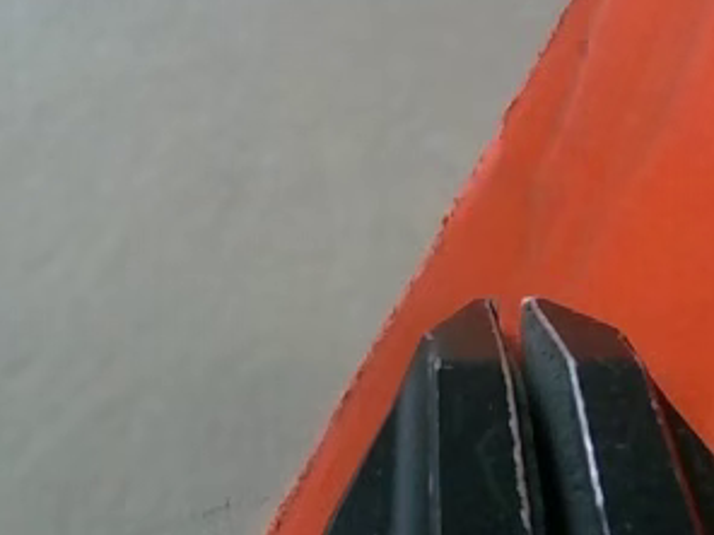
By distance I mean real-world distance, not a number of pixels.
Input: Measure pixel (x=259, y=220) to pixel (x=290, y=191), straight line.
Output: 0.5cm
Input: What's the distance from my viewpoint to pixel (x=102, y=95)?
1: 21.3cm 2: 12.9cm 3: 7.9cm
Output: 2: 12.9cm
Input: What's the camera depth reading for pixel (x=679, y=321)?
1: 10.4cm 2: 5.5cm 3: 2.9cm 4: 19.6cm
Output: 1: 10.4cm
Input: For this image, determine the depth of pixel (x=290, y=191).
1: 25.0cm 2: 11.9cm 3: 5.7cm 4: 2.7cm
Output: 2: 11.9cm
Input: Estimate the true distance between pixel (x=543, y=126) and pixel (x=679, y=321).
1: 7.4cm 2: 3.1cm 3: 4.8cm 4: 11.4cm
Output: 2: 3.1cm
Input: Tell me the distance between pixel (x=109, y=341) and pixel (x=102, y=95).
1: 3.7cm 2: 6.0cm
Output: 1: 3.7cm
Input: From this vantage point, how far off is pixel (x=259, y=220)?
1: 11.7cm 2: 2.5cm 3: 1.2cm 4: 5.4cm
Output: 1: 11.7cm
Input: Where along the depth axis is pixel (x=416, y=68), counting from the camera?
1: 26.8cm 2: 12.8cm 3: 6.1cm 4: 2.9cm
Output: 2: 12.8cm
